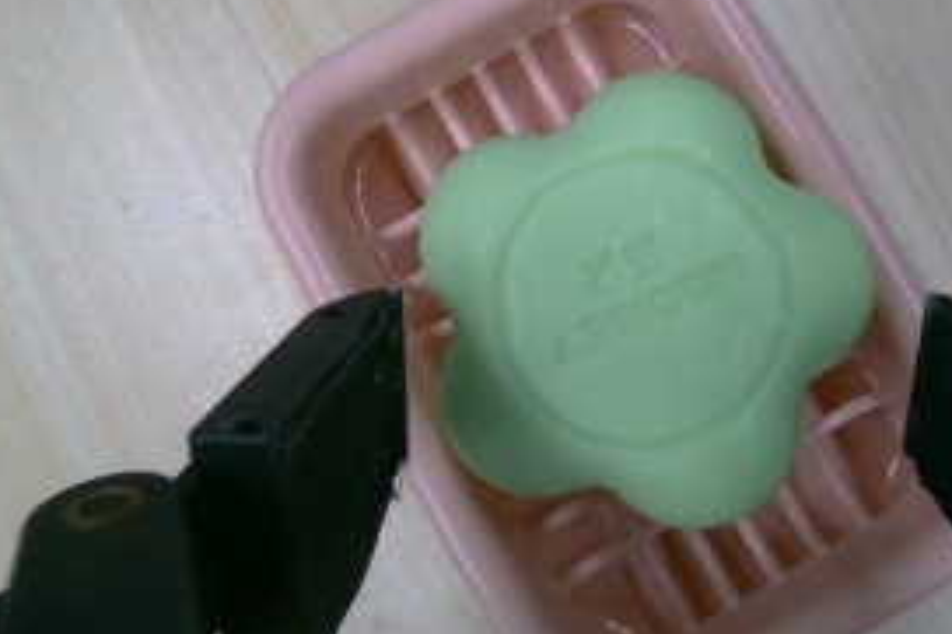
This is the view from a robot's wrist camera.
the pale green flower-shaped soap - width ... 5.6 centimeters
